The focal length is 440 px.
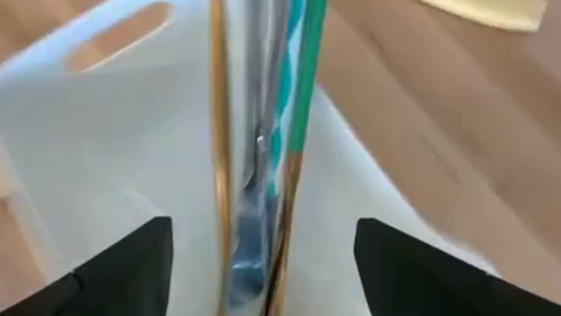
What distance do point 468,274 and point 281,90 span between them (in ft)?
0.432

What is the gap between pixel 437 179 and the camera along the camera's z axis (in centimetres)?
25.4

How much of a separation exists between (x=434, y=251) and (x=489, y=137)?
0.196 m

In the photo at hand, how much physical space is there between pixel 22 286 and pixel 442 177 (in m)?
0.238

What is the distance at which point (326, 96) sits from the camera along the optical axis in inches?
10.37

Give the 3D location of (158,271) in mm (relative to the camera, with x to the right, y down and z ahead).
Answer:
(-25, 23, 87)

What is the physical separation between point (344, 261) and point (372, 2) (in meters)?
0.159

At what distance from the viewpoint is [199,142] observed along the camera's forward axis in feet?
0.816

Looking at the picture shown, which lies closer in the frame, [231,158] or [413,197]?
[231,158]

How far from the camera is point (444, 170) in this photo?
256mm

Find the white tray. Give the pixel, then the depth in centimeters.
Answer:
(80,114), 22.0 centimeters

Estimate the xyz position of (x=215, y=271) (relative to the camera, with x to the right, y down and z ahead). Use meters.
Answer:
(-0.035, 0.060, 0.232)

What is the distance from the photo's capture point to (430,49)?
275mm

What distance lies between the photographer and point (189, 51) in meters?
0.240

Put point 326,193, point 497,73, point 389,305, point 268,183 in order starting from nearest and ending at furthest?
1. point 389,305
2. point 268,183
3. point 326,193
4. point 497,73

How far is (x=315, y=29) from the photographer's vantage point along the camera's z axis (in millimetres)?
196

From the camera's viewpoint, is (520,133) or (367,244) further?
(520,133)

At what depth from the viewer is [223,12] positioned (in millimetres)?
200
